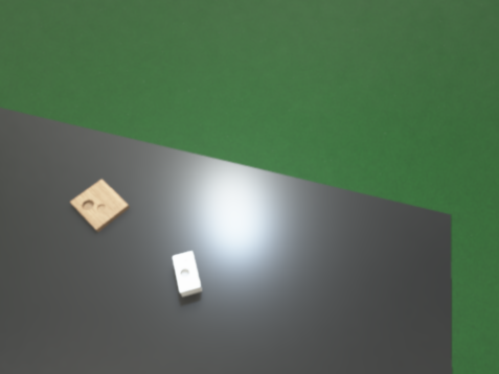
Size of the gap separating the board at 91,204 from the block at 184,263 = 17.9 cm
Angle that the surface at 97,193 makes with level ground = 0°
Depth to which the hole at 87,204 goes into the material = 1.1 cm
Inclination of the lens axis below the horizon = 57°
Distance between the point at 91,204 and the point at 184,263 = 28.4 cm
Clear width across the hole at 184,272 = 2.0 cm
